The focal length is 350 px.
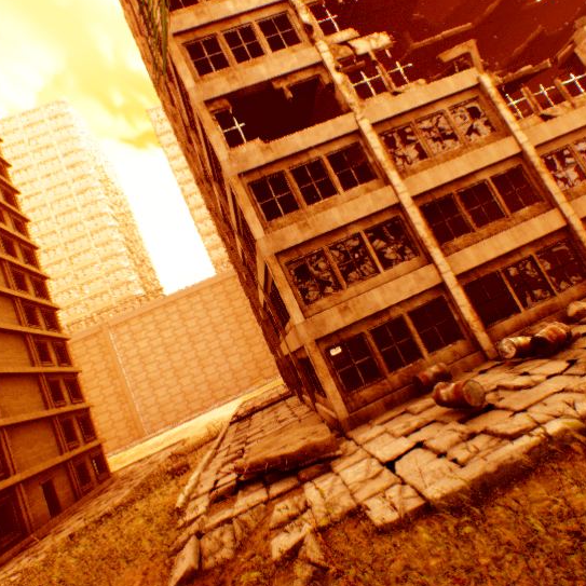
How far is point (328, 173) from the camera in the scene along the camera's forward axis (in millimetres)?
11957

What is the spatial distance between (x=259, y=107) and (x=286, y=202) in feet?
13.1

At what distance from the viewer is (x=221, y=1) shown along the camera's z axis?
13097 mm

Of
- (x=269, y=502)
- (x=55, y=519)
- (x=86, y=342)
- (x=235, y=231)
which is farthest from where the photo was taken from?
(x=86, y=342)

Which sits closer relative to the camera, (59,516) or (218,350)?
(59,516)

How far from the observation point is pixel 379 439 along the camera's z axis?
26.9 ft

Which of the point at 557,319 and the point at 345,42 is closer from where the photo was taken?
the point at 557,319

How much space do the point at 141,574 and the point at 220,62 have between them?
17.6m

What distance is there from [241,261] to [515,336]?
48.0 ft

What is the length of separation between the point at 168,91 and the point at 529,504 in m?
25.6

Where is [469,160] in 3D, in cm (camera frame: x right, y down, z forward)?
(615, -462, 1238)

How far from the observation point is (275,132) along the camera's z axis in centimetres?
1582

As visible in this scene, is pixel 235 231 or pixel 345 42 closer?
pixel 345 42

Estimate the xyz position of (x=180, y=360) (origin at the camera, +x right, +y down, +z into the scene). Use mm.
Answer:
(-17593, 10637, 53067)

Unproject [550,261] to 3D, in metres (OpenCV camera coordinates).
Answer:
(14.76, -1.78, 20.43)

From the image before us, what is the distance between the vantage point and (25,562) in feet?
44.0

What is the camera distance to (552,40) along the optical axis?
63.1 ft

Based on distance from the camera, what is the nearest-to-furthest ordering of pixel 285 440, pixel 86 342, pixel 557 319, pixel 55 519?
1. pixel 285 440
2. pixel 557 319
3. pixel 55 519
4. pixel 86 342

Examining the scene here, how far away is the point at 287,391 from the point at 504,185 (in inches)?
836

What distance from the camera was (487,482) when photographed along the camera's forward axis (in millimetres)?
4871

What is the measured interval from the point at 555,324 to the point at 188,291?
2040 inches

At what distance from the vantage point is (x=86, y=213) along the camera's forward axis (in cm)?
6643

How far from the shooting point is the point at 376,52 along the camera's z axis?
13.3 metres
